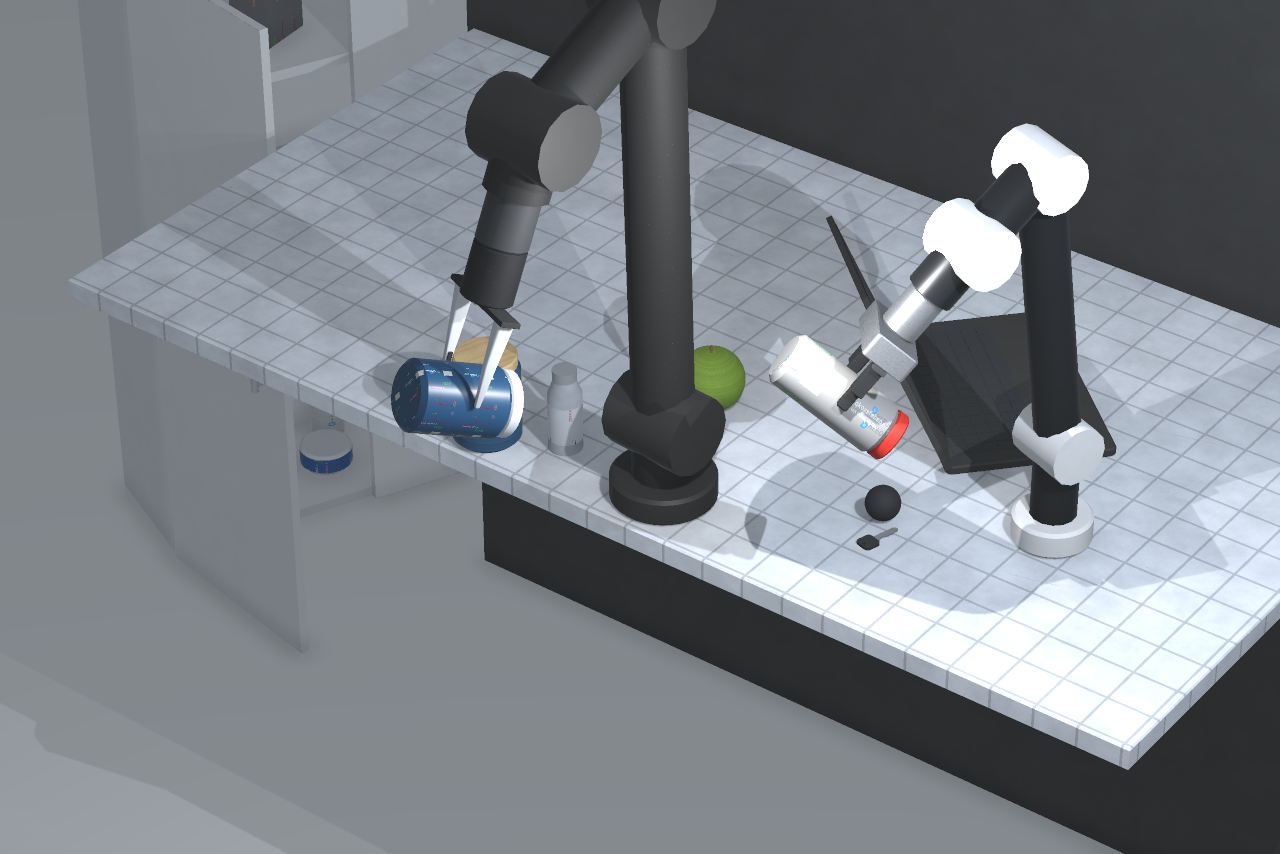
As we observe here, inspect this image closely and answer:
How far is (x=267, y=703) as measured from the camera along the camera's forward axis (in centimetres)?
571.0

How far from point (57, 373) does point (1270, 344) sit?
2415 millimetres

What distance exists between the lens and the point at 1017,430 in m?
4.379

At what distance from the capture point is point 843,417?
4121 millimetres

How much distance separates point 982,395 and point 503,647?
1362 millimetres

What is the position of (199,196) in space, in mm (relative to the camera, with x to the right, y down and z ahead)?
(-631, -330, 5498)

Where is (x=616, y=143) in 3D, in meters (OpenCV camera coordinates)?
(-0.032, -0.383, 5.188)

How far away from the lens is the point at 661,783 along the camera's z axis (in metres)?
5.557

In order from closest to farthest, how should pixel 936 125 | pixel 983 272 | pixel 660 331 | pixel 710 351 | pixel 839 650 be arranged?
1. pixel 983 272
2. pixel 660 331
3. pixel 710 351
4. pixel 936 125
5. pixel 839 650

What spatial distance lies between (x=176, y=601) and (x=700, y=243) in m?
1.328

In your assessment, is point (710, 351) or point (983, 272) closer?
point (983, 272)

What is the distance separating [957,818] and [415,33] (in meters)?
1.407

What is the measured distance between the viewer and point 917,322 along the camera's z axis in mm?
4090

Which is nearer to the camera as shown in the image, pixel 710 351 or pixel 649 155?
pixel 649 155

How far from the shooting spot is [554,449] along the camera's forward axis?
4.587 metres

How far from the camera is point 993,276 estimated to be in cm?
406.4

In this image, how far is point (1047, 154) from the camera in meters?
4.098
